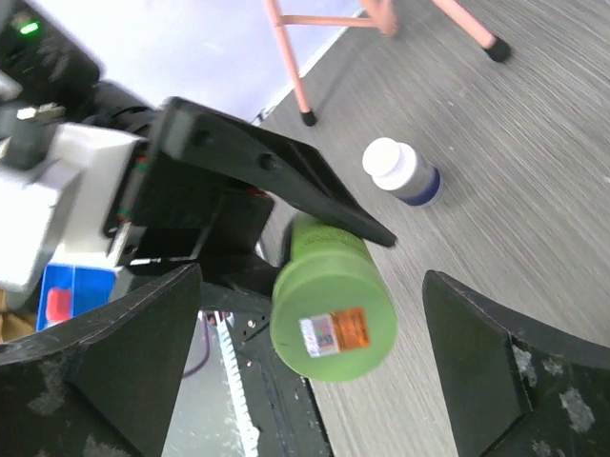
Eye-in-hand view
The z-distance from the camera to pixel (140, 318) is 10.2 centimetres.
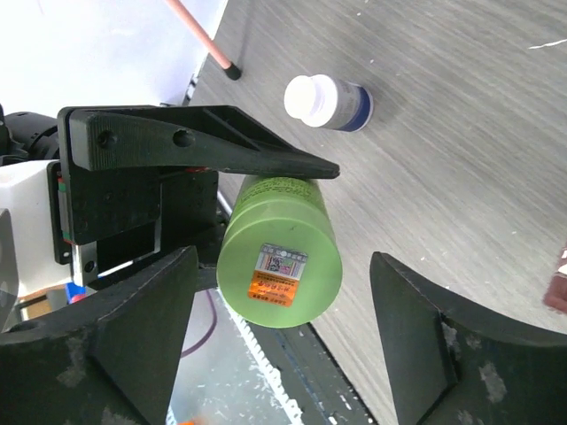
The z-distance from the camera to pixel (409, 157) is 37.4 centimetres.
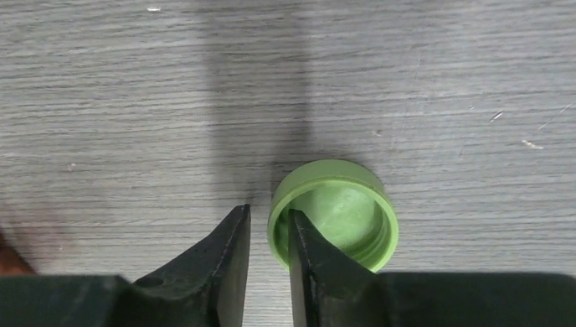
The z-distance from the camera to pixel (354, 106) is 13.4 centimetres.
